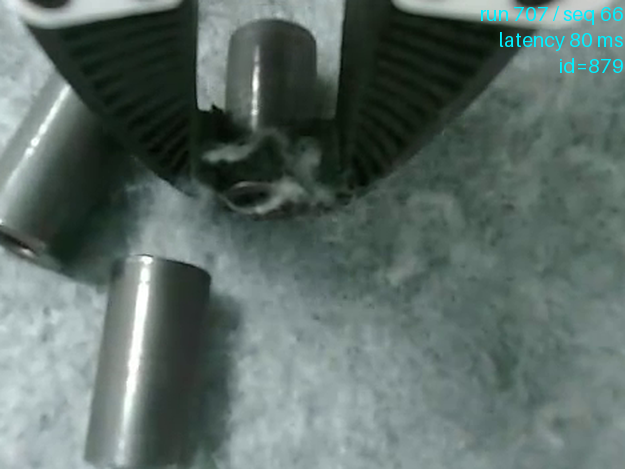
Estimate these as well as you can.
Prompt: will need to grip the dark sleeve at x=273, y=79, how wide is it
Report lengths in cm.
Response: 1.7

